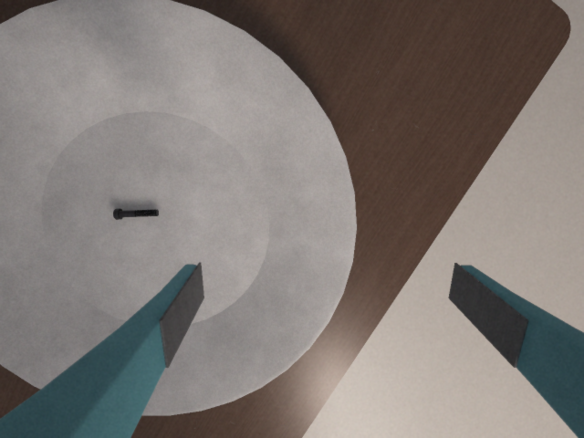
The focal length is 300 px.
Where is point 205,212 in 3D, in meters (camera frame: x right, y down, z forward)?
(-0.050, -0.004, 0.173)

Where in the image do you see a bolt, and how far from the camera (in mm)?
(134,213), 165 mm

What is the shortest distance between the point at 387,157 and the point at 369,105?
3.2cm

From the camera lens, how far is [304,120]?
0.499 ft

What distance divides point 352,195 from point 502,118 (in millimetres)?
107

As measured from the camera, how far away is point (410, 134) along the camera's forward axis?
176 mm

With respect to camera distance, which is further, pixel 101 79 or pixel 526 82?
pixel 526 82

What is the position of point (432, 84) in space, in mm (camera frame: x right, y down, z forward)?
(81, -78, 171)

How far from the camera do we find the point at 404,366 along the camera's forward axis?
8.24 inches

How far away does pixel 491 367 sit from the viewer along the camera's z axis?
21.4cm

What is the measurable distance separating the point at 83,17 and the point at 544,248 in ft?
0.961

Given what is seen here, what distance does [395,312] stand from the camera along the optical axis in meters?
0.200

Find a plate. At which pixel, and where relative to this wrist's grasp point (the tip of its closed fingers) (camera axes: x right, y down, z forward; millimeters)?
(183, 156), offset (-73, -56, 63)

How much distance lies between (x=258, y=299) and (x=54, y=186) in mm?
131

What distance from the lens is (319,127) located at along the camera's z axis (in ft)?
0.497

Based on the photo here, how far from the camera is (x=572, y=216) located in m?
0.195

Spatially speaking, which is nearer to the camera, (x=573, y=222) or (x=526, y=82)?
(x=526, y=82)

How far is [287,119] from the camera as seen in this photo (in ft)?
0.506

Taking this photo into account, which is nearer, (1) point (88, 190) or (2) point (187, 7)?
(2) point (187, 7)
